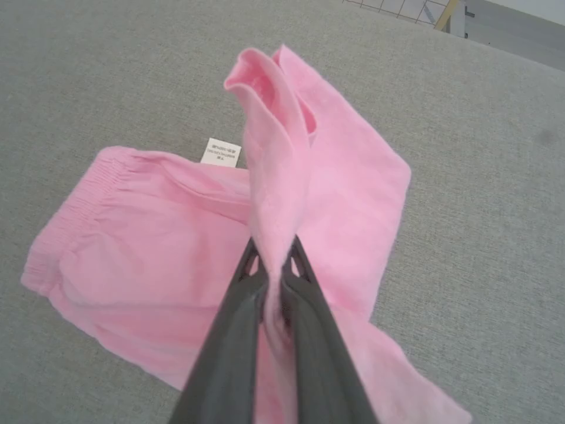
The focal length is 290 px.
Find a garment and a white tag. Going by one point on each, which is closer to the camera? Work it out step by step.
Garment: at (151, 247), depth ≈ 18.0 cm
White tag: at (221, 152), depth ≈ 22.8 cm
Depths: 18.0 < 22.8
Closer to the camera: garment
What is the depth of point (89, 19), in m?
0.29
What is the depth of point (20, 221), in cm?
21.2
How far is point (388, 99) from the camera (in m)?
0.26
